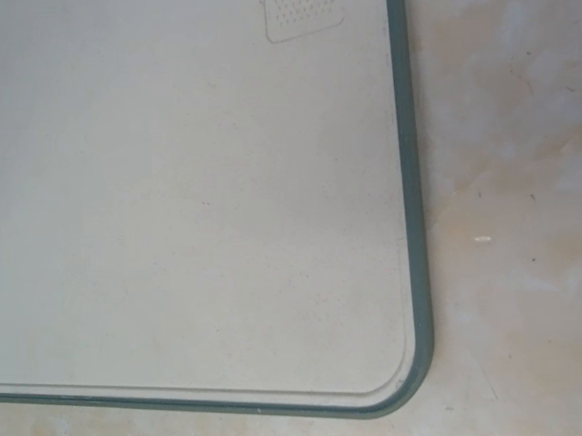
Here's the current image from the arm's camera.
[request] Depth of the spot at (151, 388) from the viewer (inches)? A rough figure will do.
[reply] Around 11 inches.
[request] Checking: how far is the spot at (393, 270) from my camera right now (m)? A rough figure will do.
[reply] Around 0.22 meters.
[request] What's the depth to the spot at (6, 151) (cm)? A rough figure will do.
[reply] Around 35 centimeters.
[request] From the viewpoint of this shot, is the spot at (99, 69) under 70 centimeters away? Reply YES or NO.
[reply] YES.
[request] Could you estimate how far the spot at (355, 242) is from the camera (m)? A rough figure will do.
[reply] Around 0.23 meters.
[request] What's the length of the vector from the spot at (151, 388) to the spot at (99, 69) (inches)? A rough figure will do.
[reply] Around 7 inches.
